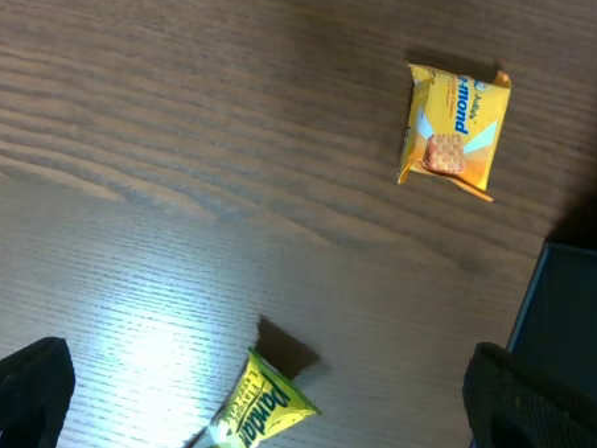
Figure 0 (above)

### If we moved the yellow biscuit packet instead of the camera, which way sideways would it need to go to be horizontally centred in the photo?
Left

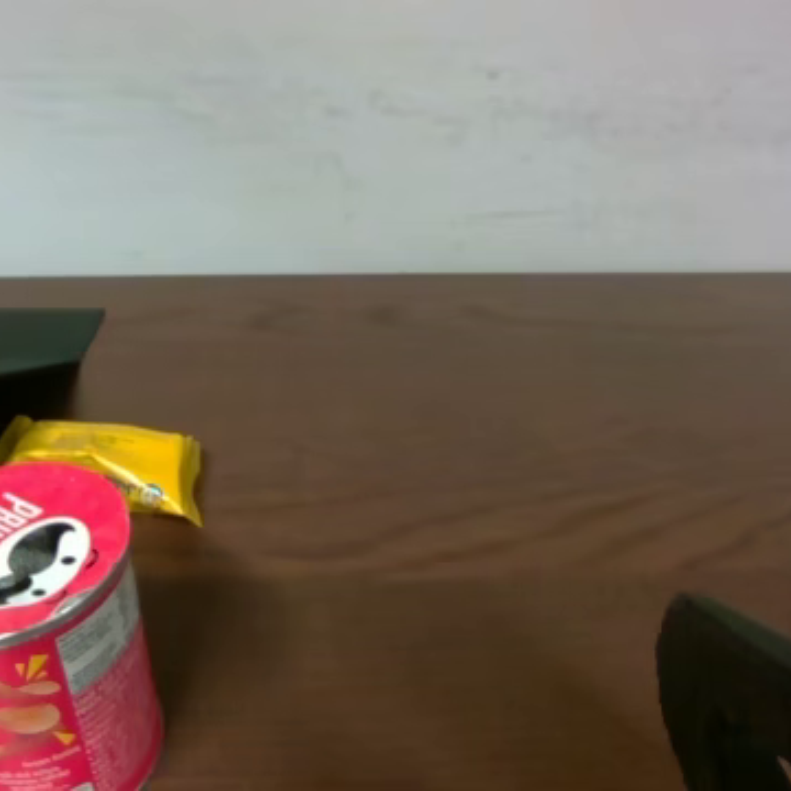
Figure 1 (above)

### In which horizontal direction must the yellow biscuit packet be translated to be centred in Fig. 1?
Right

